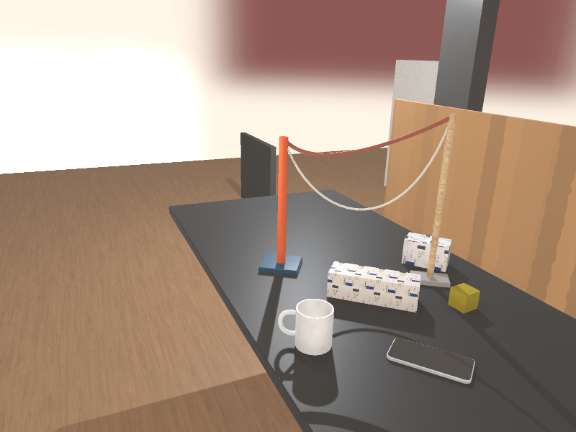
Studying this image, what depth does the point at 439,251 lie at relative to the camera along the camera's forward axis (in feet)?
4.168

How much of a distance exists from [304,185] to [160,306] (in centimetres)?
246.0

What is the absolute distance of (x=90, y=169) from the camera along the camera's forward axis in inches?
192.57

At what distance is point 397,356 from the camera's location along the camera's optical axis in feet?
2.958

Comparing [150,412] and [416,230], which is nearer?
[150,412]

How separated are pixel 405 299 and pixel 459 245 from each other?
0.825 metres

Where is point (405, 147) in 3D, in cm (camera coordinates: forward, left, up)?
(201.8, -51.7, 30.2)

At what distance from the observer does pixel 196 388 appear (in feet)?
5.745

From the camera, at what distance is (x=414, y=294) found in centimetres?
106.1

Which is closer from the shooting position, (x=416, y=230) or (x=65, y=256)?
(x=416, y=230)

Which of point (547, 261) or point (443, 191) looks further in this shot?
point (547, 261)

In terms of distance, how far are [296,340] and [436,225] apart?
1.597 ft

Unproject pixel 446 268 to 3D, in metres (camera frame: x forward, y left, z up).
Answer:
(1.276, -0.439, -0.145)

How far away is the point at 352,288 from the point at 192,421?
87.4cm

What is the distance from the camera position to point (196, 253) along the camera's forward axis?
139.6cm

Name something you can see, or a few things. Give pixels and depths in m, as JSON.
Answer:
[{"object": "box", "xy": [421, 251], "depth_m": 1.293}, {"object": "cube", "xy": [464, 297], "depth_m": 1.068}]

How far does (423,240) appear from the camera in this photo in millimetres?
1303

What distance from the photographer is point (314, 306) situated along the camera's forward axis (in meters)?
0.959
